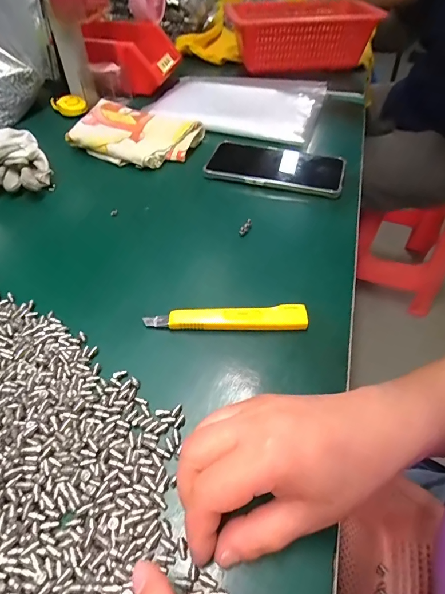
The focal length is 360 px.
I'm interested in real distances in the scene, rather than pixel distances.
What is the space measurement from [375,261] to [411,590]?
95.2 cm

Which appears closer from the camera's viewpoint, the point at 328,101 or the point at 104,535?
the point at 104,535

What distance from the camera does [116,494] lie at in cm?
21.7

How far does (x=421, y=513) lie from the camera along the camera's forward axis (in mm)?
344

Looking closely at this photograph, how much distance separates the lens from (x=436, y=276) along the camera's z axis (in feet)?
3.802

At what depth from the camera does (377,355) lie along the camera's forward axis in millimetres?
1373

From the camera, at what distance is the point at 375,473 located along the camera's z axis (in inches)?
7.29

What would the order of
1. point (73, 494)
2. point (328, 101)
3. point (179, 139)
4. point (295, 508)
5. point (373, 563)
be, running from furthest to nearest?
point (328, 101)
point (179, 139)
point (373, 563)
point (73, 494)
point (295, 508)

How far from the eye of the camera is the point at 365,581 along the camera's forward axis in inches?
14.50

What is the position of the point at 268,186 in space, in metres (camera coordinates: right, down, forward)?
(0.056, -0.133, 0.431)

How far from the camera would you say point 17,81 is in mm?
525

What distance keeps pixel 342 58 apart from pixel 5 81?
1.933ft

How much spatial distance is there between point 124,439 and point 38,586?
0.082 m

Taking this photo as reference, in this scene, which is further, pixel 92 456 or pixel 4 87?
pixel 4 87

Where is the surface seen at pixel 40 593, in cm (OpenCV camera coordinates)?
(-9.5, 15.5, 18.7)

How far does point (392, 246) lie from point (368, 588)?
1.355 metres

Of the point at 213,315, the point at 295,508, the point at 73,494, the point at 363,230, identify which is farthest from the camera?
the point at 363,230

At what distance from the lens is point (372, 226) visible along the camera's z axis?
104.7 cm

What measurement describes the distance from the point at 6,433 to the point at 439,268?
1.244m

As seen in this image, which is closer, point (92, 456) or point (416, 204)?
point (92, 456)

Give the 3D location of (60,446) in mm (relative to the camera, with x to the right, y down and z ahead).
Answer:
(-106, 97, 234)

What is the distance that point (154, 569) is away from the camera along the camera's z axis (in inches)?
6.18

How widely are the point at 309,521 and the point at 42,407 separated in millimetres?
181
